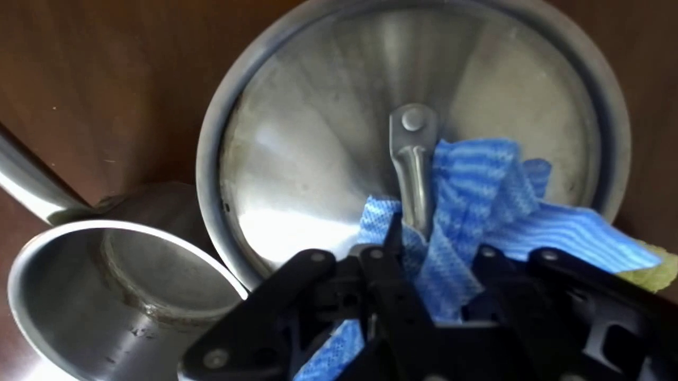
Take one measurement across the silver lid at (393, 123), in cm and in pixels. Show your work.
Physical size ≈ 18.6 cm
Opposite edges: (196, 160), (617, 82)
Size in pixels = √((617 − 196)² + (160 − 82)²) = 428 px
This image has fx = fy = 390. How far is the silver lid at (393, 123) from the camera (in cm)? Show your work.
Distance = focal length × physical size / size in pixels = 390 × 18.6 / 428 = 16.9 cm
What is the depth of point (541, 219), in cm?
15.2
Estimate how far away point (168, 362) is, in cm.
30.9
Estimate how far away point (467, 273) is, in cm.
13.1
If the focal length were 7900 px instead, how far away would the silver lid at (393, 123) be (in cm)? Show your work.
Distance = focal length × physical size / size in pixels = 7900 × 18.6 / 428 = 343.3 cm
